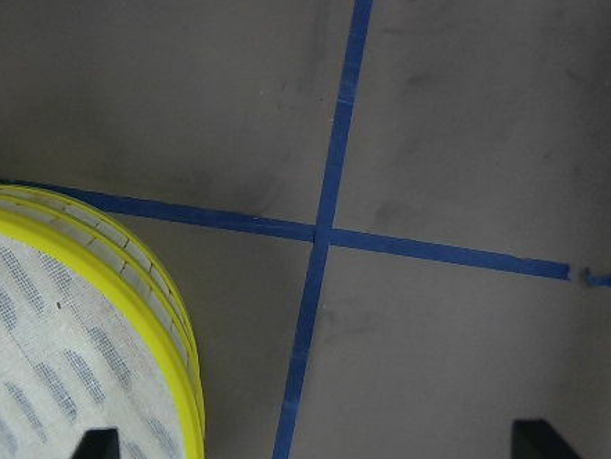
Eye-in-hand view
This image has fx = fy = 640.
What depth would a depth sensor at the camera report for the spot at <575, 347>?
Options: 233 millimetres | 406 millimetres

406 millimetres

Determine the distance from the spot at <575, 347> to the spot at <157, 233>.
Options: 263 millimetres | 144 millimetres | 479 millimetres

263 millimetres

I want to know how far the spot at <477, 78> is from the spot at <28, 420>.
Options: 199 millimetres | 624 millimetres | 291 millimetres | 426 millimetres

291 millimetres

How far away from the viewer does the spot at <316, 110> sit?
Options: 507 millimetres | 357 millimetres

357 millimetres

Guess how far the spot at <28, 420> is from the lens.
Options: 275 millimetres | 469 millimetres | 161 millimetres | 801 millimetres

275 millimetres

What's the camera's distance to the spot at <186, 14>?
Options: 117 millimetres | 337 millimetres | 573 millimetres | 198 millimetres

337 millimetres

How far away from the viewer does the spot at <157, 233> sit?
Options: 355 millimetres | 638 millimetres

355 millimetres

Say how far the spot at <517, 140> is from the spot at <316, 110>.
Options: 221 millimetres | 120 millimetres

120 millimetres

